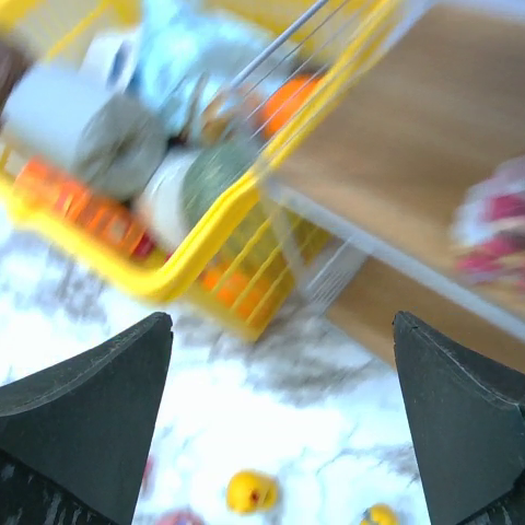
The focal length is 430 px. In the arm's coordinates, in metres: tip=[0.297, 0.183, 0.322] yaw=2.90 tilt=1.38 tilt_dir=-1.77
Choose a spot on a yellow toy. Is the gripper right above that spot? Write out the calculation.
Yellow toy: at (253, 491)
Going straight down, the gripper lands at: (357, 437)
Offset right in the picture ≈ -0.088 m
Offset up in the picture ≈ -0.047 m
Picture right, in the arm's axes = (cos(yaw), sin(yaw)) = (cos(2.90), sin(2.90)) = (-0.971, 0.239)
Picture up, in the arm's axes = (-sin(yaw), cos(yaw)) = (-0.239, -0.971)
Move = offset right × picture right + offset up × picture up = -0.088 × (-0.971, 0.239) + (-0.047) × (-0.239, -0.971) = (0.097, 0.025) m
New position = tip + move = (0.297, 0.183) + (0.097, 0.025) = (0.394, 0.208) m
Distance to move = √(0.097² + 0.025²) = 0.100 m
Lined up (within 0.02 m)? 0.100 ≥ 0.02, so no
